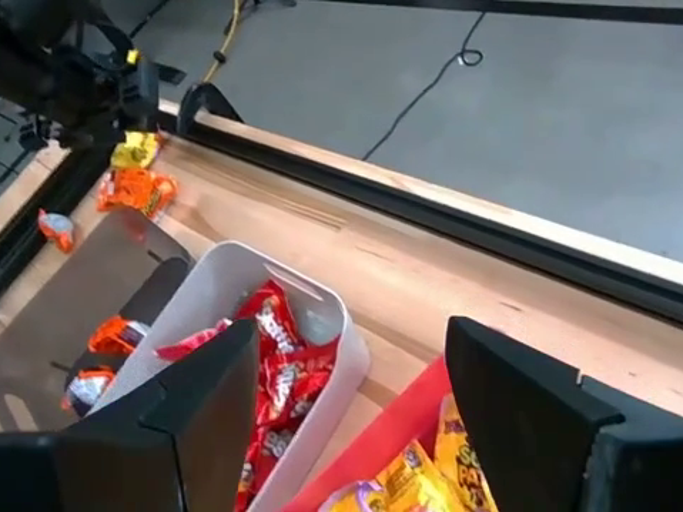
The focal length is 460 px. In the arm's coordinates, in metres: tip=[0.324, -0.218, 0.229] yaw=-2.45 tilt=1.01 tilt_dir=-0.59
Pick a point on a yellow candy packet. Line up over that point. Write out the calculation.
Yellow candy packet: pixel (454, 454)
Spot straight below the gripper: (484, 477)
Offset right in the picture ≈ -0.015 m
Offset up in the picture ≈ 0.012 m
Picture right, in the arm's axes = (cos(yaw), sin(yaw)) = (cos(-2.45), sin(-2.45)) = (-0.770, -0.638)
Picture up, in the arm's axes = (-sin(yaw), cos(yaw)) = (0.638, -0.770)
Move = offset right × picture right + offset up × picture up = -0.015 × (-0.770, -0.638) + 0.012 × (0.638, -0.770) = (0.019, 0.000) m
Goal = tip + move = (0.324, -0.218) + (0.019, 0.000) = (0.343, -0.218) m
Length of the move = √(0.019² + 0.000²) = 0.019 m
Already lined up (within 0.02 m)? 0.019 < 0.02, so yes
